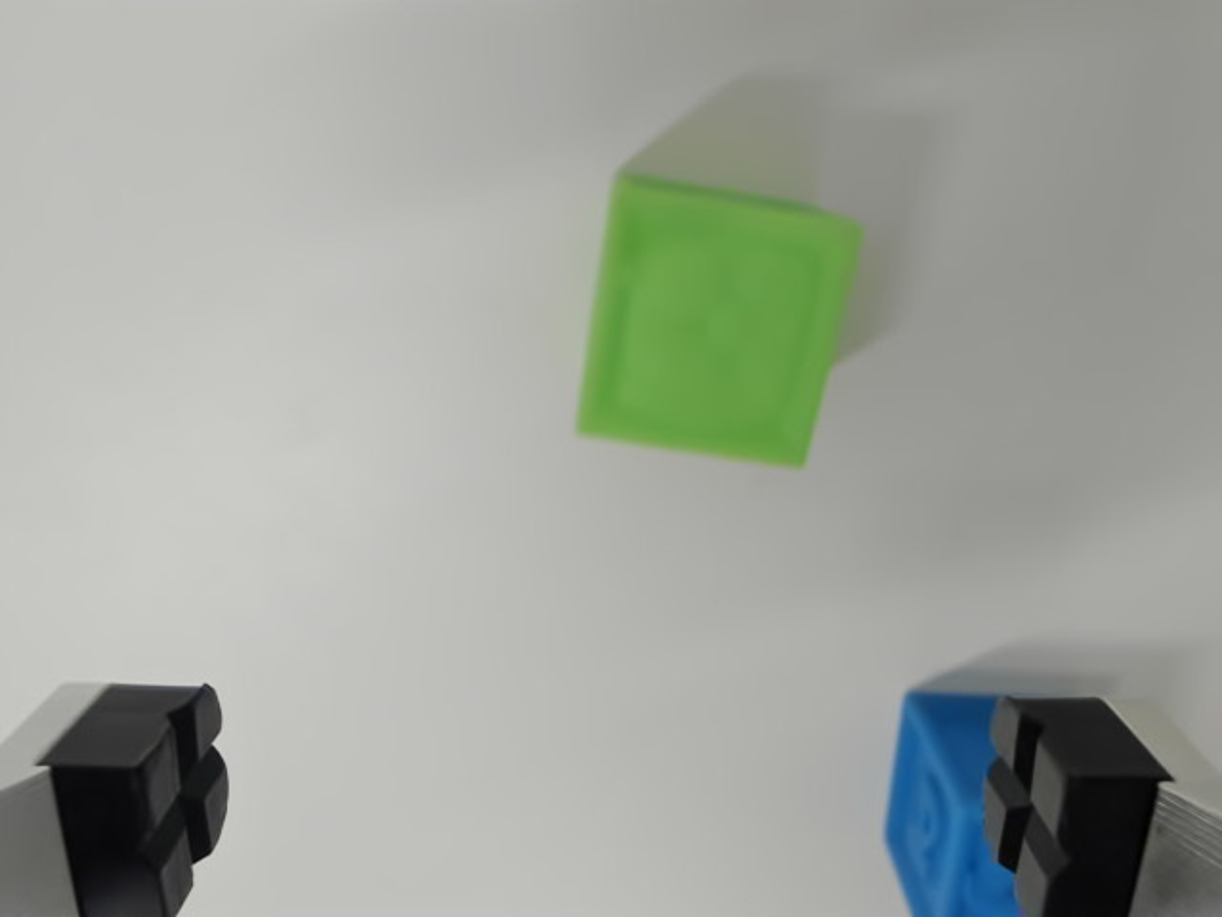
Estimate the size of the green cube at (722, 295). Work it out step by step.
Physical size ≈ 5.6 cm
Opposite edges: (695, 450), (740, 194)
Size in pixels = sqrt((740 - 695)^2 + (450 - 194)^2) = 260 px
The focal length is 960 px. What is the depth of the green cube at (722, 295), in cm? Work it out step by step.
Distance = focal length * physical size / size in pixels = 960 * 5.6 / 260 = 20.7 cm
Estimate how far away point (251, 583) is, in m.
0.283
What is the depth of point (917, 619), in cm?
28.8
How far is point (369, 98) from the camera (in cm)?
24.4
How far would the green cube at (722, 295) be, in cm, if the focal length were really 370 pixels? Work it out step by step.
Distance = focal length * physical size / size in pixels = 370 * 5.6 / 260 = 8.0 cm
